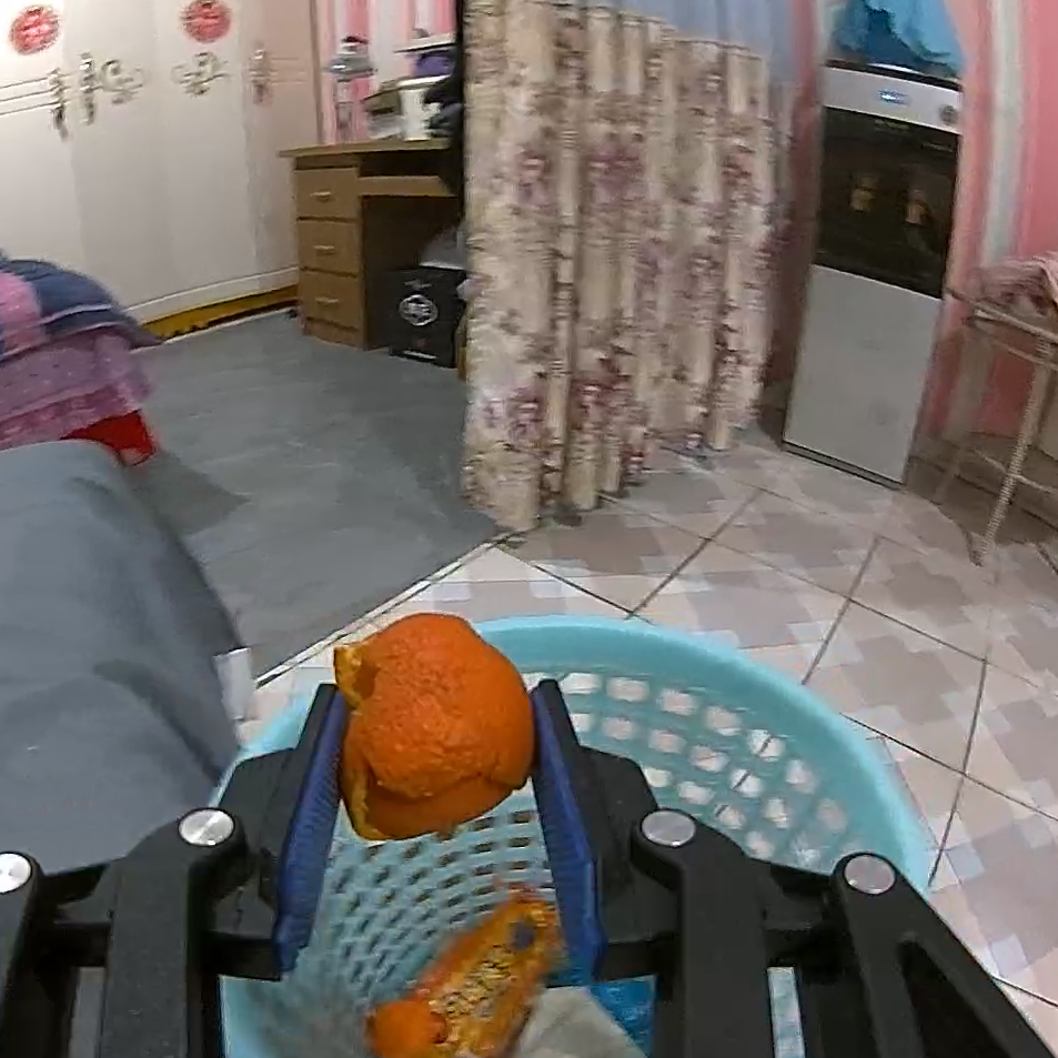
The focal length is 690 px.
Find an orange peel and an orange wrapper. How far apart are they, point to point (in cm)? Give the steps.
Orange peel: pixel (437, 726), depth ≈ 9.8 cm
Orange wrapper: pixel (487, 987), depth ≈ 31.4 cm
Offset in the image plane ≈ 22.9 cm
Depth offset = 31.4 - 9.8 = 21.6 cm
Total distance = √(offset in the image plane² + depth offset²) = √(22.9² + 21.6²) = 31.5 cm
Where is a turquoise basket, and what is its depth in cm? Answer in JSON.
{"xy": [820, 759], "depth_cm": 23.3}
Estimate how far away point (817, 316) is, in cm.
143.0
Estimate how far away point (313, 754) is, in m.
0.093
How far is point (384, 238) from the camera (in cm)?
220.4
